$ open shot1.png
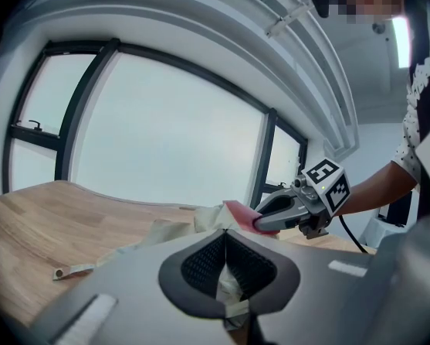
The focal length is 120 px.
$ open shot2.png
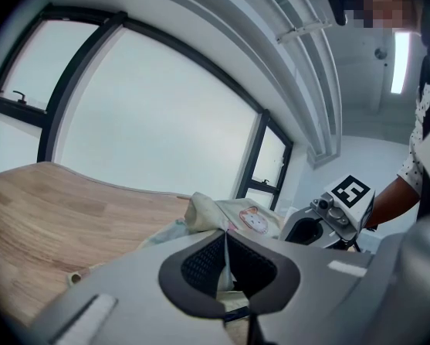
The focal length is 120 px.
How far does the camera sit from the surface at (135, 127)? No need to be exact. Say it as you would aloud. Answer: six hundred seventy-four millimetres
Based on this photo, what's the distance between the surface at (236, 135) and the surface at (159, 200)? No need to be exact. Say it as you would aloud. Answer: nine hundred forty-two millimetres
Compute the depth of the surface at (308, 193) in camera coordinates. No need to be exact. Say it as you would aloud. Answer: one thousand seven hundred thirty-three millimetres
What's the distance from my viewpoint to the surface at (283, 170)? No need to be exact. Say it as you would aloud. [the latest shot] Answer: one thousand six hundred fifty-one millimetres
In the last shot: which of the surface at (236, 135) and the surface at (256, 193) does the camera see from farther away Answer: the surface at (256, 193)
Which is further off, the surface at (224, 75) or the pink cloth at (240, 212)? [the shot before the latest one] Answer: the surface at (224, 75)
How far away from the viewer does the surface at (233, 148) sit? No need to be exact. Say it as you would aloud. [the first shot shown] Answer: one thousand forty-one millimetres
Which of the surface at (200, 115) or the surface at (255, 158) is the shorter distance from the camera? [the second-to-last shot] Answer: the surface at (200, 115)
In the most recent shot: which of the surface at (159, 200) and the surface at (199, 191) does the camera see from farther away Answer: the surface at (199, 191)
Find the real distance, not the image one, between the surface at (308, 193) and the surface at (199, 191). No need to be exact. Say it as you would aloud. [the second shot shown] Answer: one thousand nine hundred seventy millimetres
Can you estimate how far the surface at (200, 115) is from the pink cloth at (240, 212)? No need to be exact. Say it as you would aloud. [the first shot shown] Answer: eight hundred eighty-eight millimetres
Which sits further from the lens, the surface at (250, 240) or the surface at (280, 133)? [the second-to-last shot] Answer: the surface at (280, 133)
